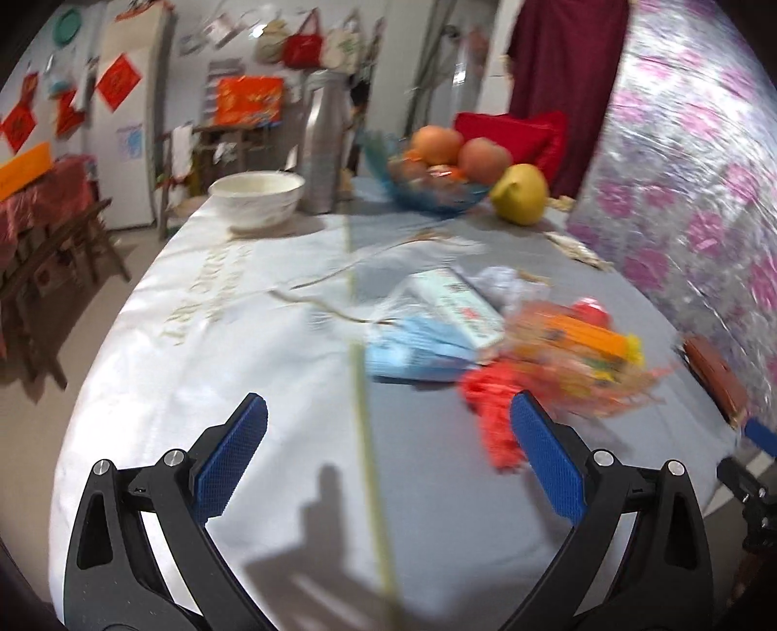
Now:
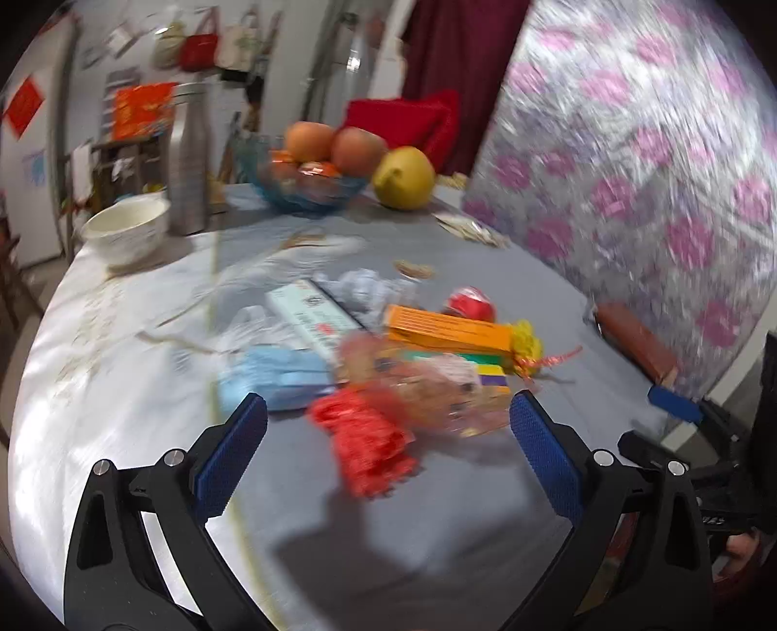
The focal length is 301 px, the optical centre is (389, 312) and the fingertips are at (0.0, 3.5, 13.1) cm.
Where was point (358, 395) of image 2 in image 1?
[510, 371]
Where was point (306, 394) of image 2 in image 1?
[453, 368]
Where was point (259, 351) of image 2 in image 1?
[419, 318]
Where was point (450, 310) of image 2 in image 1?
[575, 314]
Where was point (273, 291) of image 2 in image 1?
[417, 274]
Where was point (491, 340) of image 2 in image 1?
[609, 345]
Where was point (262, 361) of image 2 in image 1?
[423, 328]
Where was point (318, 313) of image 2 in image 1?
[462, 299]
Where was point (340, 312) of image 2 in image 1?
[481, 301]
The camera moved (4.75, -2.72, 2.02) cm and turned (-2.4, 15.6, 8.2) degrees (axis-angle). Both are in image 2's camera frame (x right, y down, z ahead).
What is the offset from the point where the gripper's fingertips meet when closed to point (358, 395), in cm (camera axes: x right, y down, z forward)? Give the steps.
Same point in image 1: (510, 371)
Lens distortion: too large to triangulate
Estimated depth ≈ 16.9 cm
Right of the camera ≈ -1.8 cm
Down from the camera ≈ 4.8 cm
Offset = (right, down, depth) − fingertips = (-1.8, 4.8, 16.9) − (0.0, 3.5, 13.1) = (-1.8, 1.3, 3.8) cm
Would closing now pinch that exact spot? no
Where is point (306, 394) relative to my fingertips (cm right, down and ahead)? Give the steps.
Same point in image 1: (453, 368)
Lens distortion: too large to triangulate
Estimated depth ≈ 18.4 cm
Right of the camera ≈ -5.3 cm
Down from the camera ≈ 5.3 cm
Offset = (right, down, depth) − fingertips = (-5.3, 5.3, 18.4) − (0.0, 3.5, 13.1) = (-5.3, 1.8, 5.3) cm
Would closing now pinch that exact spot? no
